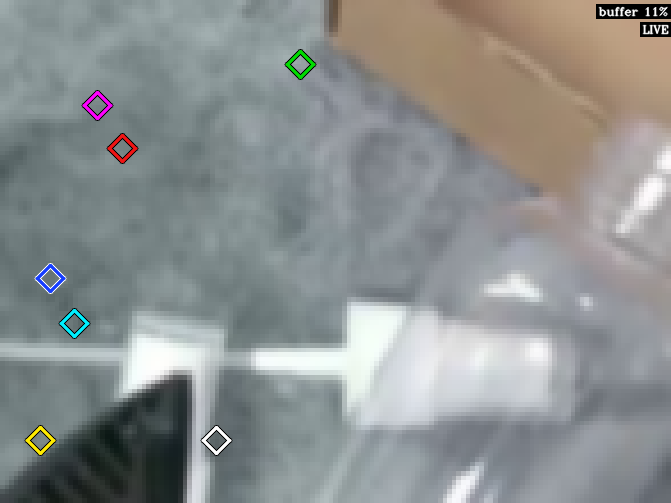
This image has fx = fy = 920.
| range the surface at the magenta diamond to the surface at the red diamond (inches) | 0.4 |
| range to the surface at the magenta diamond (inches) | 7.5 |
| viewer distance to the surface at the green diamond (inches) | 7.6 |
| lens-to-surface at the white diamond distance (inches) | 7.2 |
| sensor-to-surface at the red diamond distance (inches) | 7.5 |
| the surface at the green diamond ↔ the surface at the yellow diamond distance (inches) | 3.7 |
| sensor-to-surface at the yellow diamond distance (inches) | 7.2 |
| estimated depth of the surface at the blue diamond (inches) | 7.3 |
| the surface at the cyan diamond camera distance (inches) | 7.3 |
